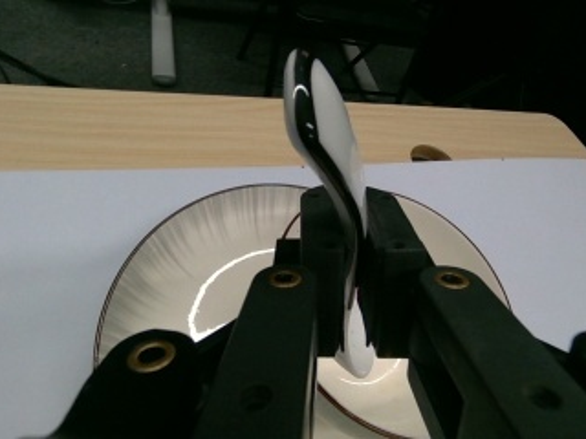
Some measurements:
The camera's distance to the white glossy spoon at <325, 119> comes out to 81 millimeters.
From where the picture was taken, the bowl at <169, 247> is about 213 millimeters away.
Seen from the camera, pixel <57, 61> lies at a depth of 1246 millimeters.
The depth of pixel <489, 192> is 331 millimeters.
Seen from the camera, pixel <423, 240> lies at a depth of 204 millimeters.
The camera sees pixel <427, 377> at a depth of 73 millimeters.
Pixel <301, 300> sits 68 millimeters from the camera.
